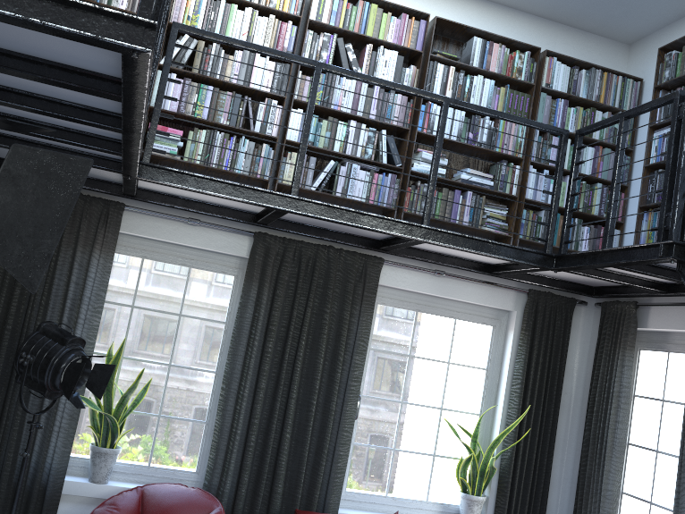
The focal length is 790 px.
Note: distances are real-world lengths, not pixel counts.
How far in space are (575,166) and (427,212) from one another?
1042 millimetres

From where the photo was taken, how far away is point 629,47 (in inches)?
251

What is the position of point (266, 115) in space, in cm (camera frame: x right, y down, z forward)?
(-51, -94, 528)

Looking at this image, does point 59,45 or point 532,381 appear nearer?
point 59,45

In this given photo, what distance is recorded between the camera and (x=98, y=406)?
16.8 feet

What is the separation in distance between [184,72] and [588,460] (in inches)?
152

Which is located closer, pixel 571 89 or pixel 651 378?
pixel 651 378

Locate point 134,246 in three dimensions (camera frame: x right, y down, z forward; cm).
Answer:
(-140, -7, 538)

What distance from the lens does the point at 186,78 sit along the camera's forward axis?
5.15 metres

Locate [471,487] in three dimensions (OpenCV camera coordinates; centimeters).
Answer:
(94, 167, 577)

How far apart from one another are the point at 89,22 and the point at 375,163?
3380 millimetres

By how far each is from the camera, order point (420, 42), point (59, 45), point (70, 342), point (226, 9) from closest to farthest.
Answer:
point (59, 45) → point (70, 342) → point (226, 9) → point (420, 42)

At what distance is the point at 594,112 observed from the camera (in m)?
5.94

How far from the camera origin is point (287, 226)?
549 cm

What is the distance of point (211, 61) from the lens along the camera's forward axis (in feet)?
17.0

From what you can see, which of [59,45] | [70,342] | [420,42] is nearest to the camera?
[59,45]

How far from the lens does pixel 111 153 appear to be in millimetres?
3860

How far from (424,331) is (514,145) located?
5.00ft

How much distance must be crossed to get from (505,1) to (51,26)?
4579 millimetres

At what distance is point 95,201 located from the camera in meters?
5.11

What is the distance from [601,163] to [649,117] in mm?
605

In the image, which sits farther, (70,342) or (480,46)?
(480,46)

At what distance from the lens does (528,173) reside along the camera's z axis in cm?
576
